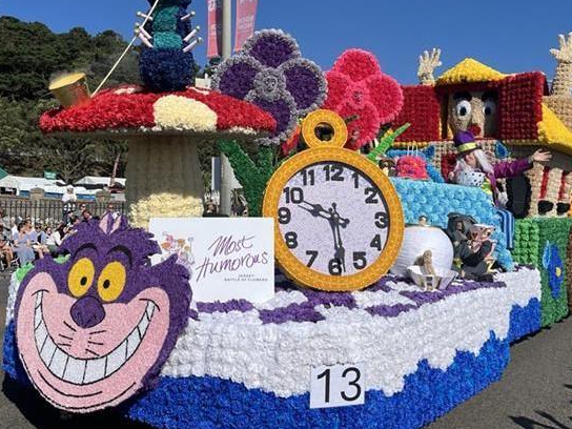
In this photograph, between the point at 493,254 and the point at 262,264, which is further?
the point at 493,254

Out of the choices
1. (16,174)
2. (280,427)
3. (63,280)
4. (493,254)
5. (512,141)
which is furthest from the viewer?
(16,174)

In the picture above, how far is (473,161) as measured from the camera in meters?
6.84

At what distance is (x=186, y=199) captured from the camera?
4691mm

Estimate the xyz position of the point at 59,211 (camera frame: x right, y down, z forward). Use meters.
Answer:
(-8.14, -0.10, 21.06)

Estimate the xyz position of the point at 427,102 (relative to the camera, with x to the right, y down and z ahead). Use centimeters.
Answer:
(217, -172, 929)

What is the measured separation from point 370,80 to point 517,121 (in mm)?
2551

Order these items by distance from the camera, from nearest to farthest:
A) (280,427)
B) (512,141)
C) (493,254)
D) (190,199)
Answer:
(280,427) → (190,199) → (493,254) → (512,141)

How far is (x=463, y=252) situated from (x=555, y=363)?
1.98 metres

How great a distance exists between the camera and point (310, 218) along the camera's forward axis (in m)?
4.27

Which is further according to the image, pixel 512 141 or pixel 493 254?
pixel 512 141

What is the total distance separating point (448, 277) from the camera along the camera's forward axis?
4655 millimetres

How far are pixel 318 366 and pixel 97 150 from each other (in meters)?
46.7

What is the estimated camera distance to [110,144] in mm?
44446

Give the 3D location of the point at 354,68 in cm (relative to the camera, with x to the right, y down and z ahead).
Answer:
(80, -169, 699)

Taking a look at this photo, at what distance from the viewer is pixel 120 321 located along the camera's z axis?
3.46 meters

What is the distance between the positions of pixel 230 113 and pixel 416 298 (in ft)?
6.02

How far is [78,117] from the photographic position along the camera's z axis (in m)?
4.10

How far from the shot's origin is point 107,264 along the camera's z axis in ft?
12.1

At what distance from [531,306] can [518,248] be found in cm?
68

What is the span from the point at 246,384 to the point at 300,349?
35 cm

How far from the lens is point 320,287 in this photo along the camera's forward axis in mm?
4105

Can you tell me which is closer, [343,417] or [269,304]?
[343,417]
